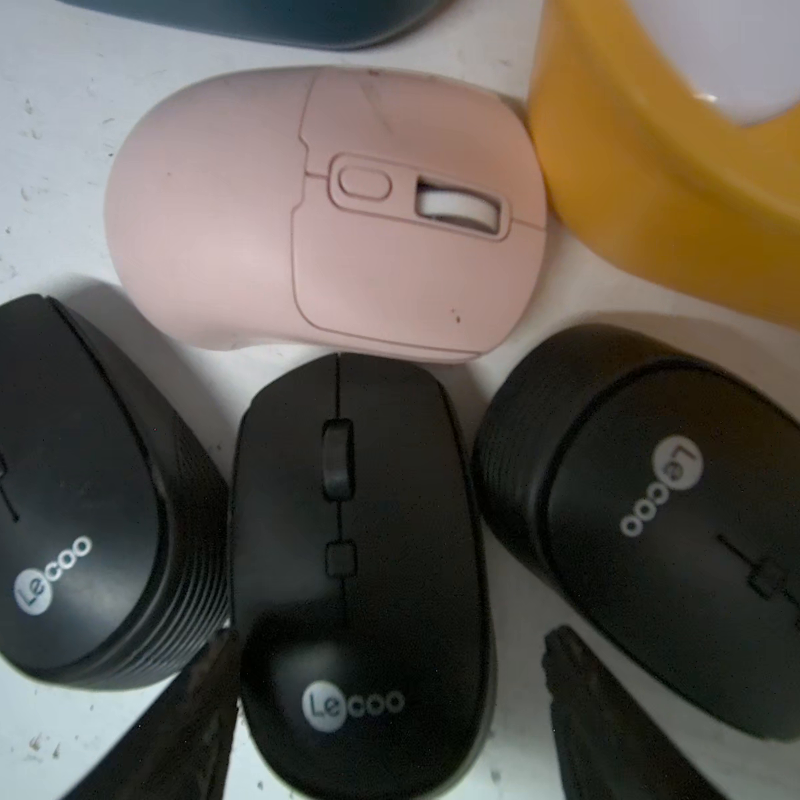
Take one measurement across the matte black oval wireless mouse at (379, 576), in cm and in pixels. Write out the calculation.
Real size ≈ 5.5 cm
Edges: (232, 585), (485, 570)
Apparent size = √((485 - 232)² + (585 - 570)²) = 253 px
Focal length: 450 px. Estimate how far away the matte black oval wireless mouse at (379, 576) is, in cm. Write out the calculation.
Distance = focal length · real size / apparent size = 450 · 5.5 / 253 = 9.8 cm
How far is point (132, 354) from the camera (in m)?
0.125
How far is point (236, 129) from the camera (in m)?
0.089
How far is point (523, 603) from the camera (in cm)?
11.6
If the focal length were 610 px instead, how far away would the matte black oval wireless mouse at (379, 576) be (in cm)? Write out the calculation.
Distance = focal length · real size / apparent size = 610 · 5.5 / 253 = 13.3 cm
